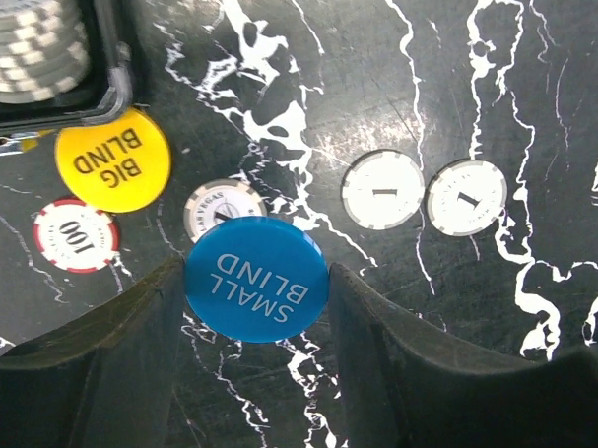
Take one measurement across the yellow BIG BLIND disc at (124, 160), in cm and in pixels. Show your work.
Actual span ≈ 5.1 cm
Opposite edges: (63, 181), (168, 147)
Span in the image = √((168 - 63)² + (181 - 147)²) = 110 px
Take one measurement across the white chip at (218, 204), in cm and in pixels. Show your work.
Actual span ≈ 3.7 cm
Opposite edges: (183, 218), (255, 191)
Span in the image = √((255 - 183)² + (218 - 191)²) = 77 px
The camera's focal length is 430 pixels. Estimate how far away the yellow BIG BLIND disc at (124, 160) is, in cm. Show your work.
Depth = focal length · actual span / span in the image = 430 · 5.1 / 110 = 19.9 cm
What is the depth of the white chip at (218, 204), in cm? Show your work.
Depth = focal length · actual span / span in the image = 430 · 3.7 / 77 = 20.7 cm
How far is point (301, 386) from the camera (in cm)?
25.6
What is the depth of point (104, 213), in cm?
20.3
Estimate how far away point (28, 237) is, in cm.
20.9
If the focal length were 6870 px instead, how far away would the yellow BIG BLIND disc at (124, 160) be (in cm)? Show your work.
Depth = focal length · actual span / span in the image = 6870 · 5.1 / 110 = 318.5 cm
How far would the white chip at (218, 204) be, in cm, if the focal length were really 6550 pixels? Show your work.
Depth = focal length · actual span / span in the image = 6550 · 3.7 / 77 = 314.7 cm
